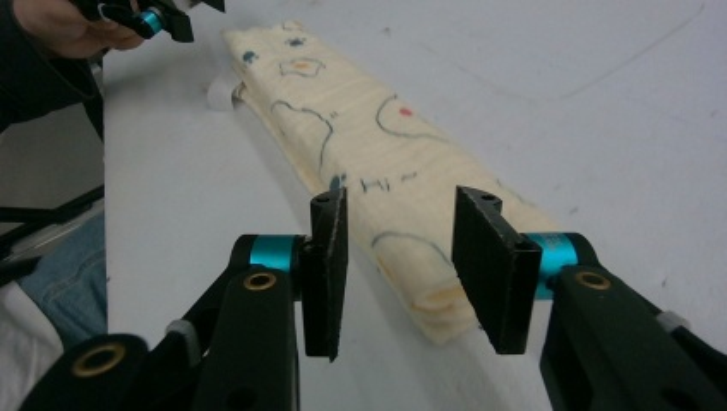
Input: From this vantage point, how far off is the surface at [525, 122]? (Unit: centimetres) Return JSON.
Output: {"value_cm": 20.5}
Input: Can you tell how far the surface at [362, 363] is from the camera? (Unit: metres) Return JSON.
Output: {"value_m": 0.144}
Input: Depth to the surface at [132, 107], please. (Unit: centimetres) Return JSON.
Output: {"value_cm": 35.7}
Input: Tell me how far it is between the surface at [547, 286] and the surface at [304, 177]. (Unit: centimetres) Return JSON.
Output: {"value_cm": 16.5}
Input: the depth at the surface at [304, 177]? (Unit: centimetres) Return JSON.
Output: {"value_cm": 22.0}
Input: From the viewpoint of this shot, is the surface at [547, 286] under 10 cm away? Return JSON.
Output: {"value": true}
